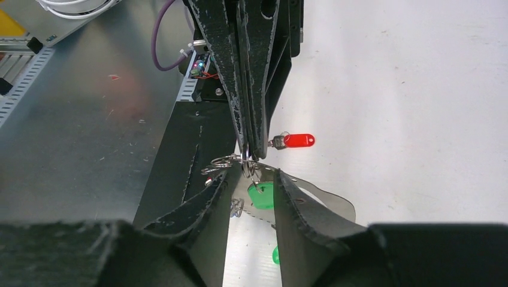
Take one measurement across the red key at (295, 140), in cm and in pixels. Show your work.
Actual span ≈ 4.8 cm
Edges: (284, 140), (314, 140)
Apparent span = 314 - 284 = 30 px
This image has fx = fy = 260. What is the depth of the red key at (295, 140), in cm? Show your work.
Depth = focal length · actual span / apparent span = 260 · 4.8 / 30 = 41.6 cm
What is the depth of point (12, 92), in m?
0.529
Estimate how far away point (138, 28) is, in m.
0.593
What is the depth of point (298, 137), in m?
0.404
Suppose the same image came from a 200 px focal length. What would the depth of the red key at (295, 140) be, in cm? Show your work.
Depth = focal length · actual span / apparent span = 200 · 4.8 / 30 = 32.0 cm
